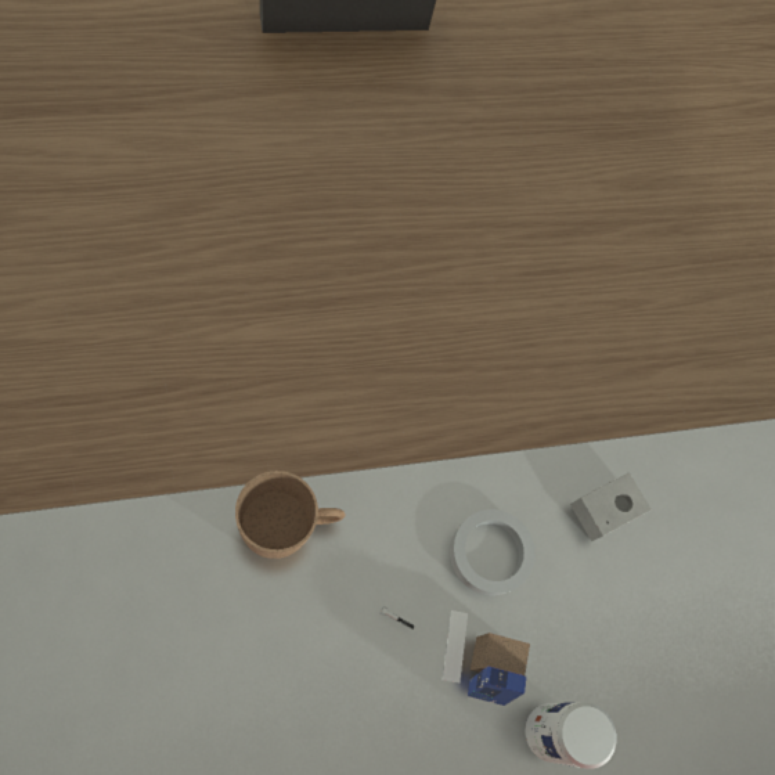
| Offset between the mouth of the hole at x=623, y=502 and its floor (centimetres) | 1.3 |
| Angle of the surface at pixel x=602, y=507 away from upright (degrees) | 90 |
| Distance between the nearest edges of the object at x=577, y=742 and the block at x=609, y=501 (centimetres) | 20.9 |
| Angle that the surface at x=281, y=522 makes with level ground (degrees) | 0 |
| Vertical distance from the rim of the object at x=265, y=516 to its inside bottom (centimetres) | 7.2 |
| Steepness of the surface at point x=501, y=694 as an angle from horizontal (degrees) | 78 |
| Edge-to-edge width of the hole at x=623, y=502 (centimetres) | 2.5 |
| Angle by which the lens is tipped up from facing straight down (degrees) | 22 |
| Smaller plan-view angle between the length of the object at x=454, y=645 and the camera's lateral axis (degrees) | 81 |
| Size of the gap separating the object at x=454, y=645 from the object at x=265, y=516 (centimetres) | 17.7 |
